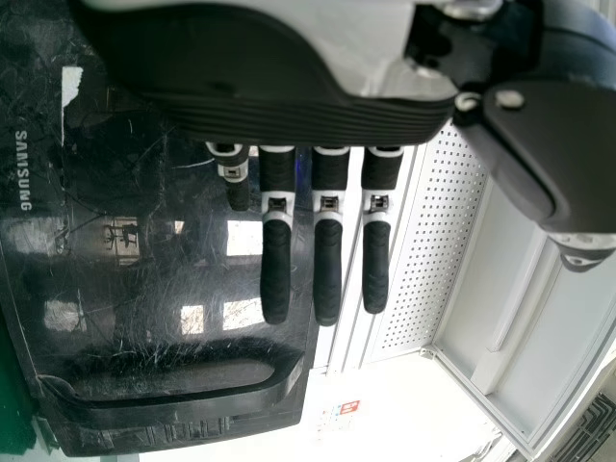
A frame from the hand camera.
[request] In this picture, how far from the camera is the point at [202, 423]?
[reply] Approximately 318 millimeters.
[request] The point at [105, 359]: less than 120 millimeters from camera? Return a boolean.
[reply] False
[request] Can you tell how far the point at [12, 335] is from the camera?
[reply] Approximately 211 millimeters.
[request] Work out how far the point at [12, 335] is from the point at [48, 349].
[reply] About 30 millimeters, straight-line.
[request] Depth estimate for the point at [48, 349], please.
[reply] Around 228 millimeters.
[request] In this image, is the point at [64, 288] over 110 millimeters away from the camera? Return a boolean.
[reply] True
